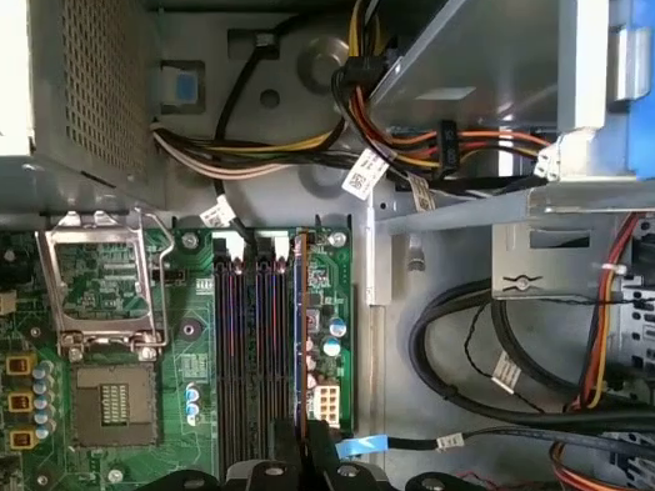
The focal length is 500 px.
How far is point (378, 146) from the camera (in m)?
0.204
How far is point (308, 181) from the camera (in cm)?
25.2
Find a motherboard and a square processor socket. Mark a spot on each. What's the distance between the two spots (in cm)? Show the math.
Motherboard: pixel (18, 432), depth ≈ 23.7 cm
Square processor socket: pixel (114, 395), depth ≈ 24.4 cm
Gap in the image plane ≈ 4.8 cm
Depth gap = 24.4 - 23.7 = 0.7 cm
Total distance = sqrt(gap in the image plane^2 + depth gap^2) = sqrt(4.8^2 + 0.7^2) = 4.9 cm
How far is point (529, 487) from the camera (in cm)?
25.8
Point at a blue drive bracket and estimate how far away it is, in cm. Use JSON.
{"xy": [648, 113], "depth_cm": 9.5}
